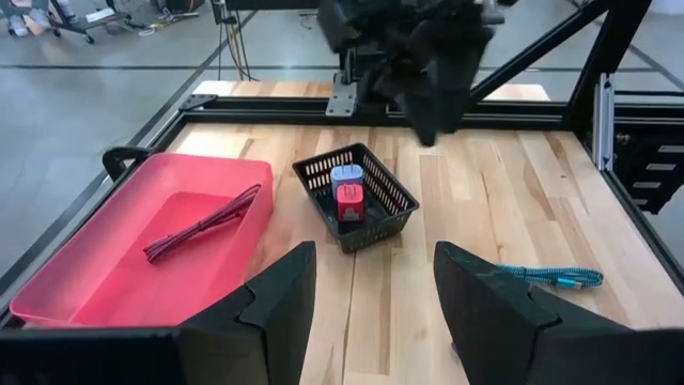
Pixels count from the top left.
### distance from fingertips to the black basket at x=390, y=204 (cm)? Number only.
36.6

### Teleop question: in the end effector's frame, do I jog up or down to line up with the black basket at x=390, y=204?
down

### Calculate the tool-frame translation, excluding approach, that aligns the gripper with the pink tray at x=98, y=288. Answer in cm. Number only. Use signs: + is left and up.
30.6, -18.9

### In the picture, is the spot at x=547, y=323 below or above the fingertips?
below

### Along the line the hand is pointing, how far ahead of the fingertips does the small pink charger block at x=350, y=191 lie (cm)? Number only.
33.7

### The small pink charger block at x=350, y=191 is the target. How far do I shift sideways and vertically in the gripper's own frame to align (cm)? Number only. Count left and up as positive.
0.5, -9.7

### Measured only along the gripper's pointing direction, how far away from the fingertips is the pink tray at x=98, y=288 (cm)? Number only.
25.0

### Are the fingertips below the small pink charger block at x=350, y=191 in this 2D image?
yes

